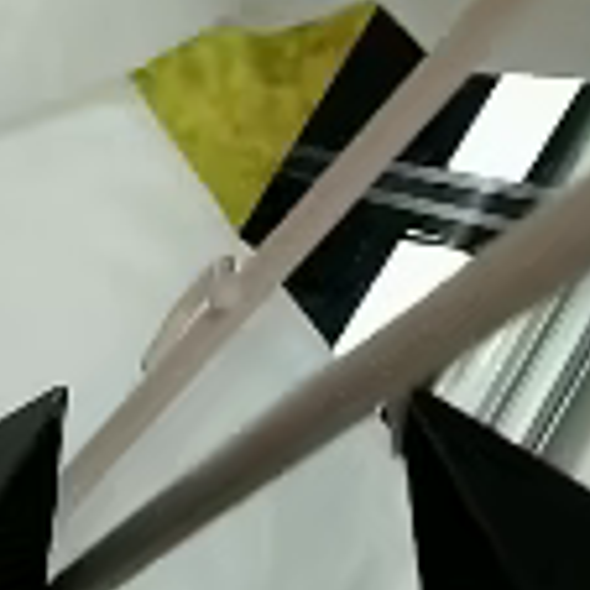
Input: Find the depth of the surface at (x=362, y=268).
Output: 314 mm
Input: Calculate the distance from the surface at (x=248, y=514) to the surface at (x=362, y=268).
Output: 67 mm
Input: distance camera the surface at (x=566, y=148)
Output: 337 mm
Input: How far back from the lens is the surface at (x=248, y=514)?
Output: 298 mm
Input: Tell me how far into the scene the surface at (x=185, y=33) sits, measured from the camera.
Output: 261 mm
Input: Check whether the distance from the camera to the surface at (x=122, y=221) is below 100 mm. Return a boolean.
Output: false
